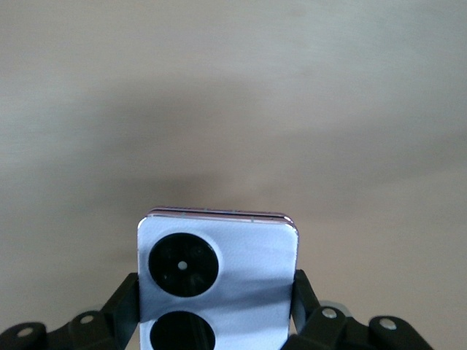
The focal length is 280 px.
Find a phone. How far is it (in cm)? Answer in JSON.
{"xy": [216, 269], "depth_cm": 12.8}
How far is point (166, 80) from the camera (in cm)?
23.7
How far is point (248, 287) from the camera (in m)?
0.131
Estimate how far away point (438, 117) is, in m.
0.252
